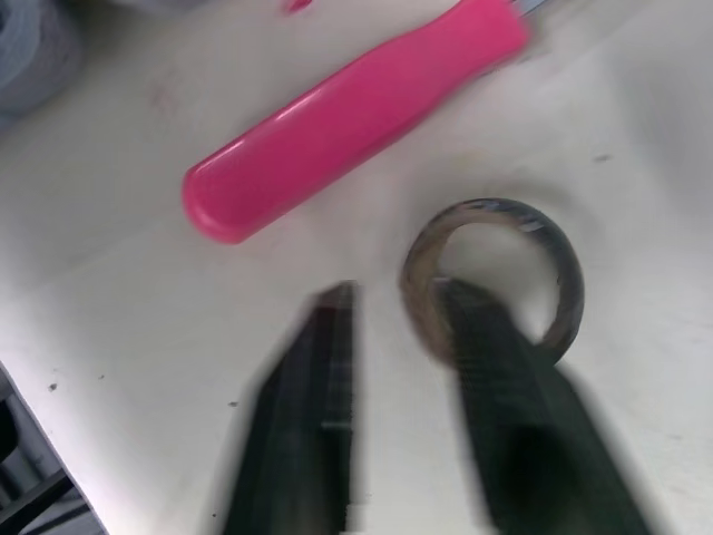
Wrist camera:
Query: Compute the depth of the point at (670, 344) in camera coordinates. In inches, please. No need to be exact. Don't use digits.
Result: Five inches.
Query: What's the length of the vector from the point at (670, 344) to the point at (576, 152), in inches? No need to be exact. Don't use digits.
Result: Two inches.
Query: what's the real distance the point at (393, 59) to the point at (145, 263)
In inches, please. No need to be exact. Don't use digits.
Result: Three inches.
